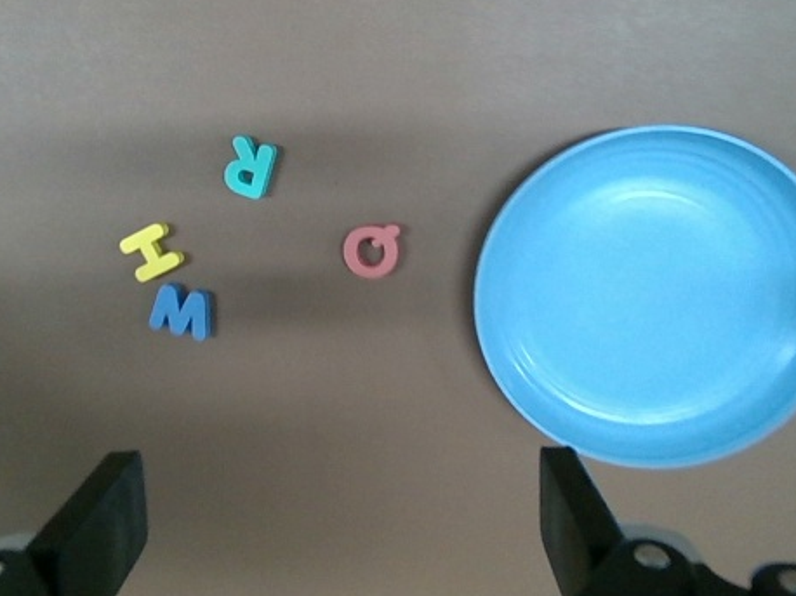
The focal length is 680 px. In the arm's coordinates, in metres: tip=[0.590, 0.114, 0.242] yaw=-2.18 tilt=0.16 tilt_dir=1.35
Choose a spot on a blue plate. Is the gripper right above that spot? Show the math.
Blue plate: at (659, 298)
Going straight down, the gripper lands at: (424, 241)
Error right in the image ≈ 0.135 m
Error up in the image ≈ -0.030 m
Image right, in the arm's axes = (cos(yaw), sin(yaw)) = (cos(-2.18), sin(-2.18)) = (-0.572, -0.820)
Image up, in the arm's axes = (-sin(yaw), cos(yaw)) = (0.820, -0.572)
Move = error right * image right + error up * image up = 0.135 * (-0.572, -0.820) + (-0.030) * (0.820, -0.572) = (-0.102, -0.094) m
Target = tip + move = (0.590, 0.114) + (-0.102, -0.094) = (0.488, 0.020) m
Distance to move = sqrt((-0.102)^2 + (-0.094)^2) = 0.139 m
Lined up (within 0.02 m)? 0.139 >= 0.02, so no
